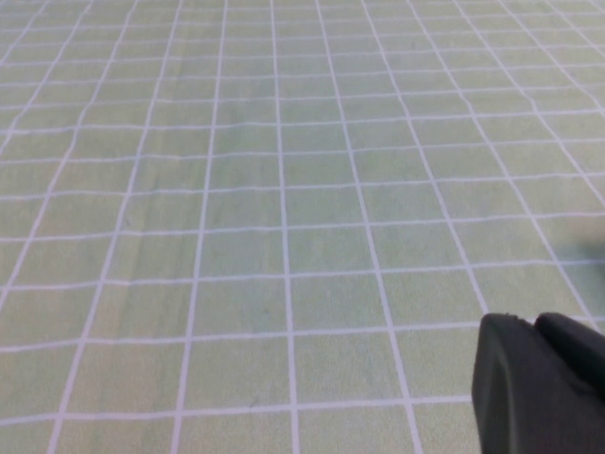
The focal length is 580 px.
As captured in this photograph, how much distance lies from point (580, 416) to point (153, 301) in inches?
9.97

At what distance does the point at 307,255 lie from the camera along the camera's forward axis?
0.33 m

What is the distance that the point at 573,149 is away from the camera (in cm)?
41.2

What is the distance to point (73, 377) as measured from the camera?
0.27 meters

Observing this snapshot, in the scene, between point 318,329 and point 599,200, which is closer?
point 318,329

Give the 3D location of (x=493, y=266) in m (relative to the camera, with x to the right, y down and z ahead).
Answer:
(0.104, 0.021, 0.320)

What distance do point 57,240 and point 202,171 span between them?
0.338 ft

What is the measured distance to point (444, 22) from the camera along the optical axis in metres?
0.60

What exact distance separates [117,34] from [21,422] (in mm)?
441

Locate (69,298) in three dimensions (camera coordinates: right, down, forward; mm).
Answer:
(-121, 38, 305)

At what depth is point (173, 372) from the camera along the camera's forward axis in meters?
0.27

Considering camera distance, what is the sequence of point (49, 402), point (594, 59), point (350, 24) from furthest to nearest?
point (350, 24), point (594, 59), point (49, 402)

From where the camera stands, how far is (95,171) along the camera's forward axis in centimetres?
39.7

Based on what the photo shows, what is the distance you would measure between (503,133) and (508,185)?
0.07 m

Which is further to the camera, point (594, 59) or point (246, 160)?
point (594, 59)

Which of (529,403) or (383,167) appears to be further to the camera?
(383,167)

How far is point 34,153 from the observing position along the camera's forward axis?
0.41 m

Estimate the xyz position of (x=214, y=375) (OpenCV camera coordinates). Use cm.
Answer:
(-4.0, 6.8, 26.6)

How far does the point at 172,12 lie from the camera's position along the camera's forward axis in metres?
0.64

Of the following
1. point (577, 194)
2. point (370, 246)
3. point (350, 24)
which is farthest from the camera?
point (350, 24)

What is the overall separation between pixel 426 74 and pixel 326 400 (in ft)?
1.12

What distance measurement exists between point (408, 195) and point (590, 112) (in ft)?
0.61

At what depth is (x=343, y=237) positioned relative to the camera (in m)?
0.34
